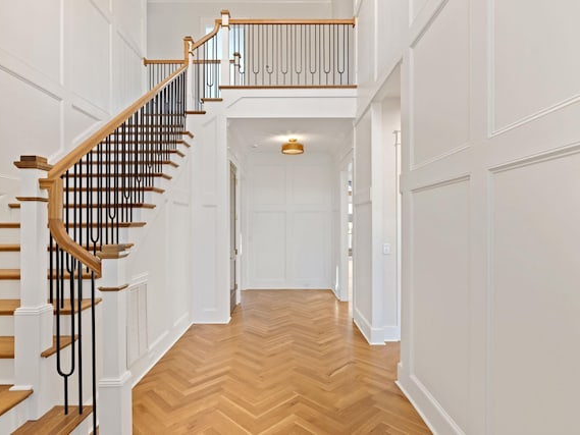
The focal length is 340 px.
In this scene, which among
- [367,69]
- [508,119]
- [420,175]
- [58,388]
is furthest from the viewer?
[367,69]

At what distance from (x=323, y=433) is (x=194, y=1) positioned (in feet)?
25.7

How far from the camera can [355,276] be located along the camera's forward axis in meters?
4.68

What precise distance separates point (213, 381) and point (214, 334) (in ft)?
4.15

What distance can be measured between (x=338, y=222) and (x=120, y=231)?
4066 mm

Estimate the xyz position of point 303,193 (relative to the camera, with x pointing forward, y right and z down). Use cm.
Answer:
(704, 27, -50)

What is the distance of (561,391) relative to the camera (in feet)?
3.90

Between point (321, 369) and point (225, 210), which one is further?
point (225, 210)

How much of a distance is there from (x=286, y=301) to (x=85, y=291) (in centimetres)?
393

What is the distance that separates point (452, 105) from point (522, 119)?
0.65 m

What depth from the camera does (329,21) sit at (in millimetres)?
4530

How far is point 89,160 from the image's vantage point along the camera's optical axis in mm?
2382

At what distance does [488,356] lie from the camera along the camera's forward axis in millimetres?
1587

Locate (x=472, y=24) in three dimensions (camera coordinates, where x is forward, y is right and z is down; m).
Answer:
(1.71, 0.91, -0.96)

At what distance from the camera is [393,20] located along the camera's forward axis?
2.95 metres

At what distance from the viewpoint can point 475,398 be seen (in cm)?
170

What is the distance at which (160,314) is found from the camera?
3.56 meters

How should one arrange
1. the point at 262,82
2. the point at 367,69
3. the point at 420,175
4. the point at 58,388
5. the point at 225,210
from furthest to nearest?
the point at 262,82
the point at 225,210
the point at 367,69
the point at 420,175
the point at 58,388

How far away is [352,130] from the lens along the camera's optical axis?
4944 millimetres

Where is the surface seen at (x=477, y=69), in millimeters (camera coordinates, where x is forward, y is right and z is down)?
(1661, 906, -714)

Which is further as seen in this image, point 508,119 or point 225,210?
point 225,210

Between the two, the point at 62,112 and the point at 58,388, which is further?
the point at 62,112

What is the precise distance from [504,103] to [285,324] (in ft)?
12.4
